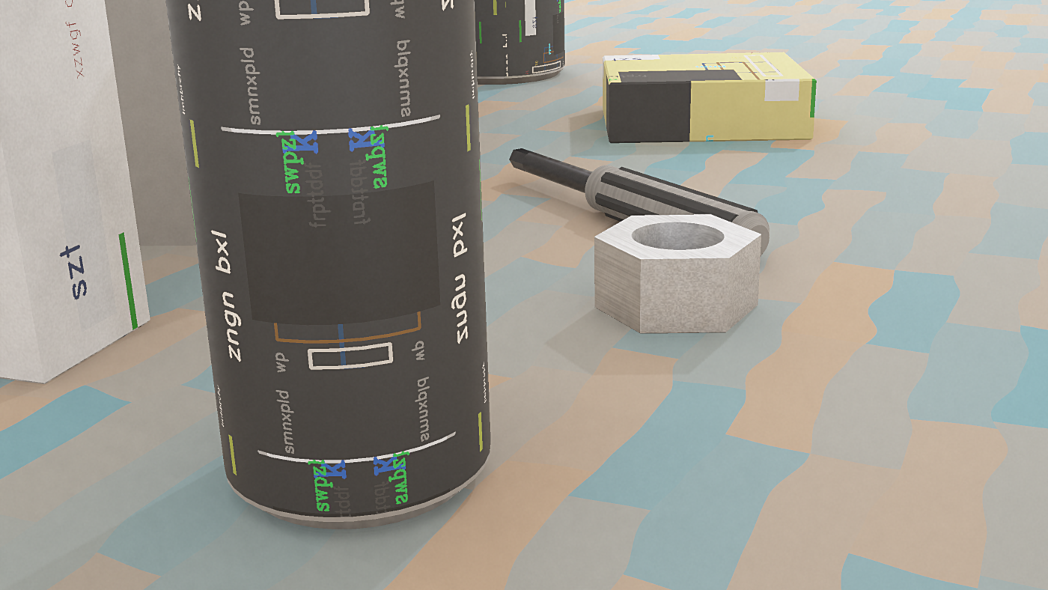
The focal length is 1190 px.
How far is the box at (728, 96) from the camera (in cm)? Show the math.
Actual size ≈ 8.9 cm
Edges: (602, 99), (815, 95)
Apparent size = sqrt((815 - 602)^2 + (99 - 95)^2) = 213 px
Distance = focal length * actual size / apparent size = 1190 * 8.9 / 213 = 49.7 cm
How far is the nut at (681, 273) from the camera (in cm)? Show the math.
Actual size ≈ 4.4 cm
Edges: (595, 275), (759, 273)
Apparent size = sqrt((759 - 595)^2 + (275 - 273)^2) = 164 px
Distance = focal length * actual size / apparent size = 1190 * 4.4 / 164 = 31.9 cm
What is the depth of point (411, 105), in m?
0.194
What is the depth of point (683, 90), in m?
0.499
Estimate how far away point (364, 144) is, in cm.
19.2
